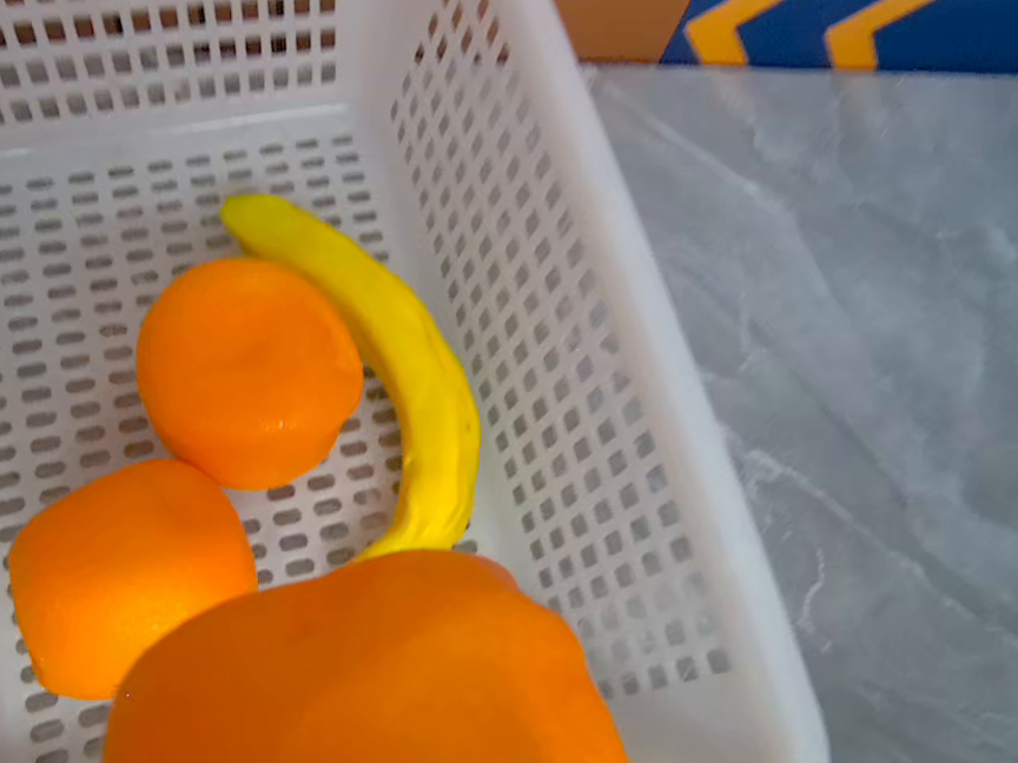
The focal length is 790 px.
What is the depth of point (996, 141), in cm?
43.2
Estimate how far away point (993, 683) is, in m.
0.342
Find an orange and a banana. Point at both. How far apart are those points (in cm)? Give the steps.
Orange: pixel (248, 363), depth ≈ 26.0 cm
Banana: pixel (397, 333), depth ≈ 29.7 cm
Difference in the image plane ≈ 5.0 cm
Depth difference = 29.7 − 26.0 = 3.7 cm
Straight-line distance = √(difference in the image plane² + depth difference²) = √(5.0² + 3.7²) = 6.2 cm
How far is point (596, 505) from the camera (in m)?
0.272
